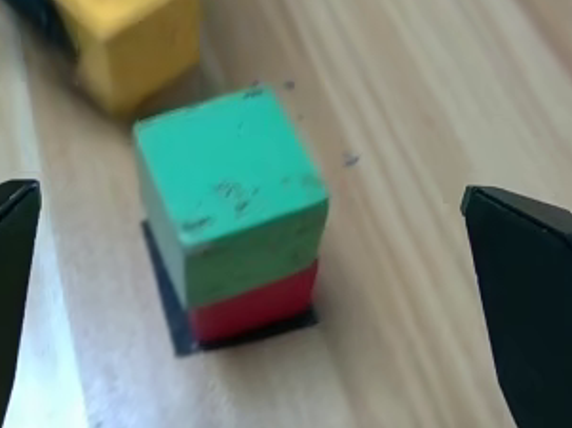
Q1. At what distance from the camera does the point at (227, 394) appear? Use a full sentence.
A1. From where the picture was taken, the point at (227, 394) is about 24.1 cm away.

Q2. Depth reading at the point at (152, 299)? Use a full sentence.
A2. From the lens, the point at (152, 299) is about 25.6 cm away.

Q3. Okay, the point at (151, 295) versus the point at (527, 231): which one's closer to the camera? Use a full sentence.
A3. Looking at the point at (151, 295) and the point at (527, 231), what sits nearer the lens is the point at (527, 231).

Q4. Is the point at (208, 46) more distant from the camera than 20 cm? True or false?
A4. True

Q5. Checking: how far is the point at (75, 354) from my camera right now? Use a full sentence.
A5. From the lens, the point at (75, 354) is about 24.3 cm away.

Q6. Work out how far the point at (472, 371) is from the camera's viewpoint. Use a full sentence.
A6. From where the picture was taken, the point at (472, 371) is about 24.7 cm away.

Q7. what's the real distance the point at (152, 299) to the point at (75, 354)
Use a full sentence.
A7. The vector from the point at (152, 299) to the point at (75, 354) has a length of 3.2 cm.

